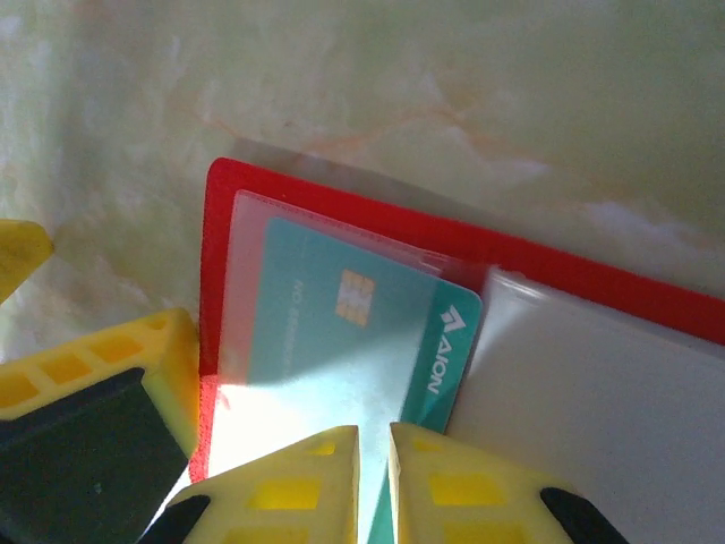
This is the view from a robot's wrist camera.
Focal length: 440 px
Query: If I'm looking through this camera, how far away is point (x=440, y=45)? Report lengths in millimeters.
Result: 84 mm
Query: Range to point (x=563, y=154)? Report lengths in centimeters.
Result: 7.5 cm
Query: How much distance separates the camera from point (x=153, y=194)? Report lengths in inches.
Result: 5.5 in
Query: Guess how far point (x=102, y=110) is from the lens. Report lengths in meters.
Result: 0.149 m
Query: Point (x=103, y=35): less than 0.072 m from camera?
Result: no
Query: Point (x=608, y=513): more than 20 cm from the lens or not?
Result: no
